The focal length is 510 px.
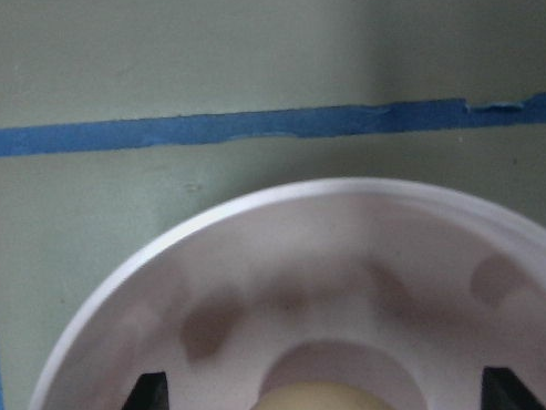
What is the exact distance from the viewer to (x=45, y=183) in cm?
18.1

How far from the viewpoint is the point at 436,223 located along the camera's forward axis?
149 mm

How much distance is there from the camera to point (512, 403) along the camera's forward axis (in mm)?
125

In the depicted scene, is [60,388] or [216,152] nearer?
[60,388]

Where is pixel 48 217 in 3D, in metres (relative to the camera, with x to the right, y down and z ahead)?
(-0.079, 0.004, 0.182)

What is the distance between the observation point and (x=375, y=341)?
175mm

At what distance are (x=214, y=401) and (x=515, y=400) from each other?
0.097 metres

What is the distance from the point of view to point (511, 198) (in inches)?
6.76

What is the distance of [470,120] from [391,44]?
3.6cm

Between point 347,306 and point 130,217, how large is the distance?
3.19 inches

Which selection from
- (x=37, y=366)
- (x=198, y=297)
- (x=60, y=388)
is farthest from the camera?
(x=37, y=366)

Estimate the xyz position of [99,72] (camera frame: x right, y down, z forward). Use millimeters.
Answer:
(-59, -45, 175)

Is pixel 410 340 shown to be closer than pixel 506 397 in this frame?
No

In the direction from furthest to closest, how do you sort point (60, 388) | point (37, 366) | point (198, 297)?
point (37, 366), point (198, 297), point (60, 388)

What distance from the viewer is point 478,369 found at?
0.543ft

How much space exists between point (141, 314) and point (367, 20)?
117 mm

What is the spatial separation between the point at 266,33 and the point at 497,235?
0.097m

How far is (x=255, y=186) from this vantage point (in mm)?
177

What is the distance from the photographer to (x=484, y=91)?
168 mm

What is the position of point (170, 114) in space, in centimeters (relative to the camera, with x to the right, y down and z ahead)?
(-3.5, -3.1, 17.5)

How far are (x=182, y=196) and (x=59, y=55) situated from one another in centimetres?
6.3

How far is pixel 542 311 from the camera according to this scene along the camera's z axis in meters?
0.146

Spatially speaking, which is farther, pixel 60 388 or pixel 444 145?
pixel 444 145
